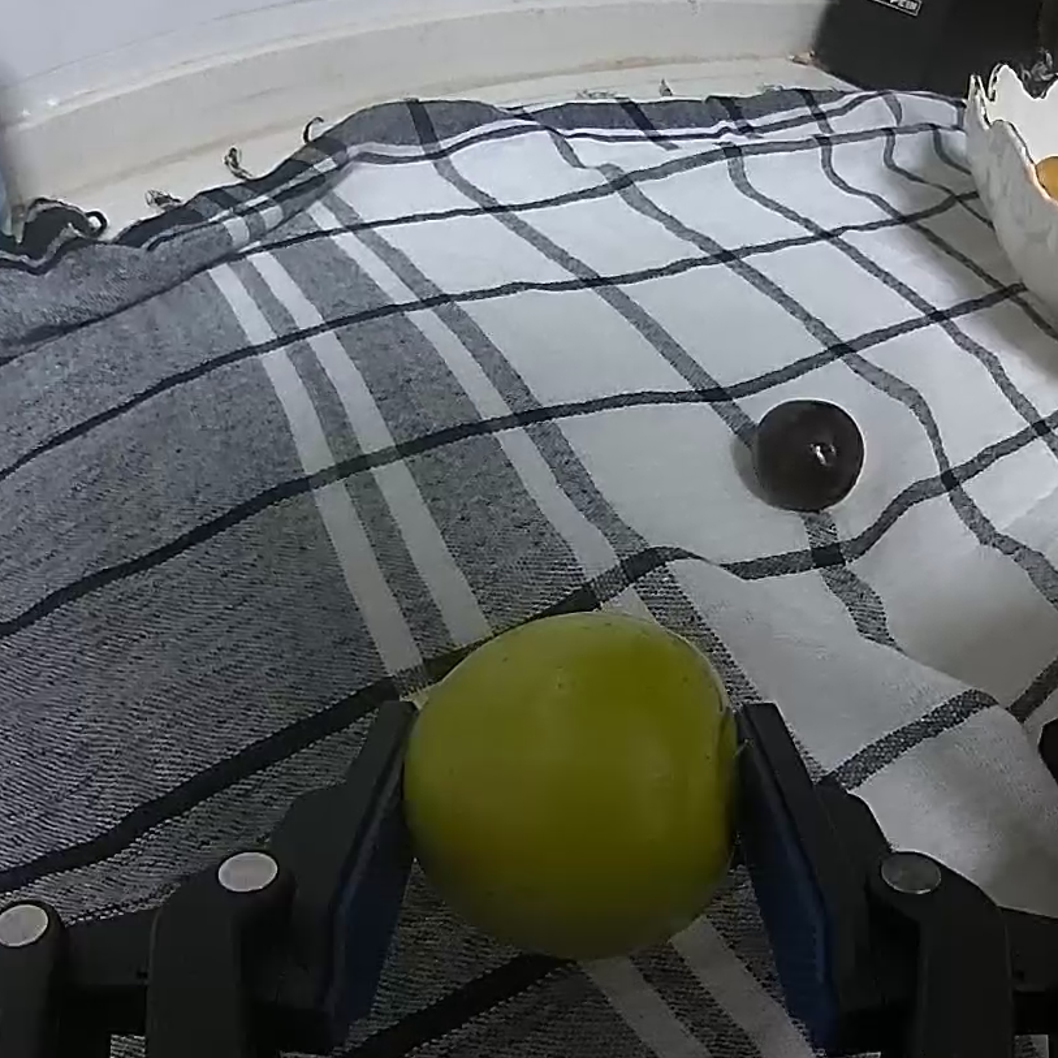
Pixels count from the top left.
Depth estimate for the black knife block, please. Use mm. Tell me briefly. 399 mm, roughly.
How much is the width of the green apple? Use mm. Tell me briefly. 40 mm, roughly.
